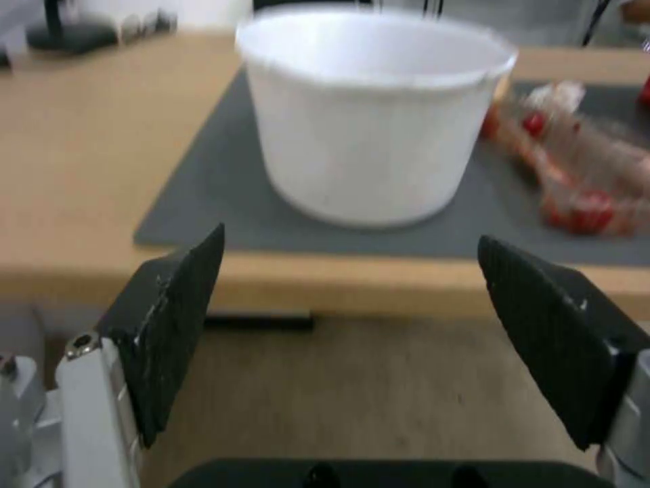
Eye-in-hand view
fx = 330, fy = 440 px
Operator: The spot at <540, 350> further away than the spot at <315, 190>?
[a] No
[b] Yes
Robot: a
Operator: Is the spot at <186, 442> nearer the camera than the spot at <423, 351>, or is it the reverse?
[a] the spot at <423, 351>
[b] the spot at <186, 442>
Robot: b
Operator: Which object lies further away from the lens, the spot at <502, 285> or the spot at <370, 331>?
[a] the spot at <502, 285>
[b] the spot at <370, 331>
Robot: b
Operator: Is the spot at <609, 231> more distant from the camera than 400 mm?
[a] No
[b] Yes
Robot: a
